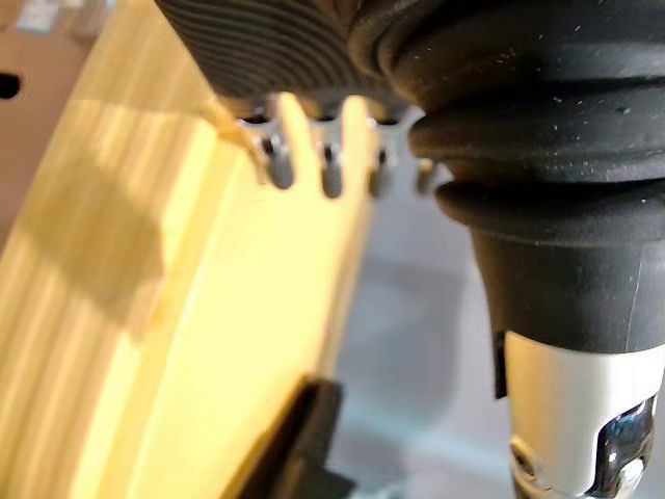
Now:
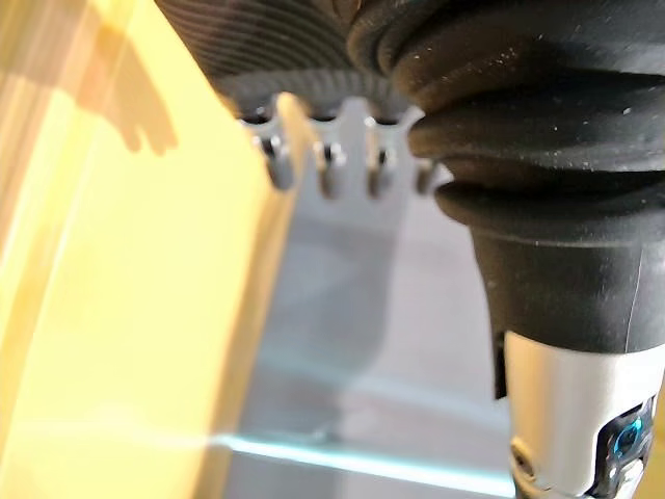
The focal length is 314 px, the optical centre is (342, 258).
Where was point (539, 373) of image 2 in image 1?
on the gripper
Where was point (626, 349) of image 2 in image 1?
on the gripper
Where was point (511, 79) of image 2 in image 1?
on the gripper
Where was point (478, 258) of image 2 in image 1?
on the gripper
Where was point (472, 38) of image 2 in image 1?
on the gripper
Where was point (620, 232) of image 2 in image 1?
on the gripper
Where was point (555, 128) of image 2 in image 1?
on the gripper
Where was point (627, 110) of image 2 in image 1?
on the gripper
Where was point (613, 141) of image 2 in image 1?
on the gripper
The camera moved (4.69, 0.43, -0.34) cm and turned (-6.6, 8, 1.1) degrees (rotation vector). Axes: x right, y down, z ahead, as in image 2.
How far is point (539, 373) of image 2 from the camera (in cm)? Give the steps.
Same point in image 1: it moves with the camera, so can't triangulate
Estimated depth ≈ 7.9 cm
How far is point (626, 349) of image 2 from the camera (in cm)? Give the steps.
Same point in image 1: it moves with the camera, so can't triangulate
Estimated depth ≈ 6.8 cm
